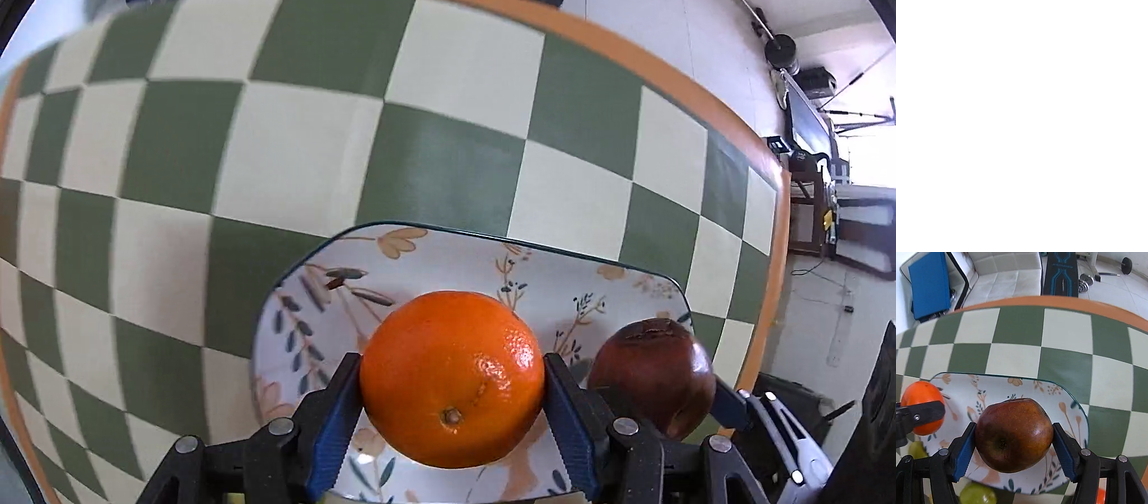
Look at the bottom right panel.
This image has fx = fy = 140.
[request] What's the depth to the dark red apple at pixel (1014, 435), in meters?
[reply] about 0.082m
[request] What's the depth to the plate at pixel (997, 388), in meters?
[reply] about 0.179m
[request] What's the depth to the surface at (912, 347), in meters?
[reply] about 0.253m
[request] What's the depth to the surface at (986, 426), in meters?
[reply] about 0.088m
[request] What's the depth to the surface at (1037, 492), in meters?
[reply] about 0.132m
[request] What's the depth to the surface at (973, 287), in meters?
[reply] about 0.647m
